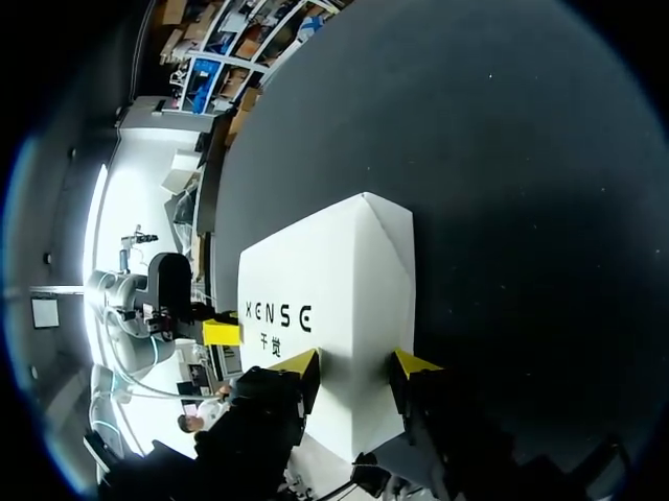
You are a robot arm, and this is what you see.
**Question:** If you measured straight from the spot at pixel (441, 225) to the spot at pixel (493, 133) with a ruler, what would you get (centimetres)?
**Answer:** 6.6

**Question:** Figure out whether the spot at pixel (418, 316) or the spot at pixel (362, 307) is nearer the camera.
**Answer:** spot at pixel (362, 307)

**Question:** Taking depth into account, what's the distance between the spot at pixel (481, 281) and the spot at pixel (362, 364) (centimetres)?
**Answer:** 7.3

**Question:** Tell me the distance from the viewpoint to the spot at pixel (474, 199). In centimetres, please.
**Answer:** 10.1

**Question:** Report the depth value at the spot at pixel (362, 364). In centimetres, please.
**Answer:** 9.3

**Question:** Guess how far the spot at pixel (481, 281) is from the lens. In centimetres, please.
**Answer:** 9.9

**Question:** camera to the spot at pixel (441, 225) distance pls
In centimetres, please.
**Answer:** 11.6

